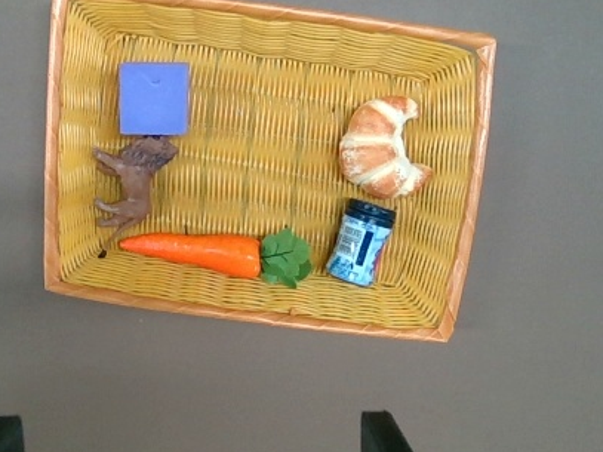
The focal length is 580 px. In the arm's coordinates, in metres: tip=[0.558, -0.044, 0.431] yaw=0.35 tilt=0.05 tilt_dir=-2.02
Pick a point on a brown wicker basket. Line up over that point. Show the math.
Brown wicker basket: at (280, 76)
Where the gripper would land: (233, 208)
Error right in the image ≈ 0.048 m
Error up in the image ≈ 0.132 m
Image right, in the arm's axes = (cos(yaw), sin(yaw)) = (cos(0.35), sin(0.35)) = (0.939, 0.343)
Image up, in the arm's axes = (-sin(yaw), cos(yaw)) = (-0.343, 0.939)
Move = error right × image right + error up × image up = 0.048 × (0.939, 0.343) + 0.132 × (-0.343, 0.939) = (0.000, 0.140) m
Target = tip + move = (0.558, -0.044) + (0.000, 0.140) = (0.558, 0.096) m
Distance to move = √(0.000² + 0.140²) = 0.140 m
Already lined up (within 0.02 m)? 0.140 ≥ 0.02, so no
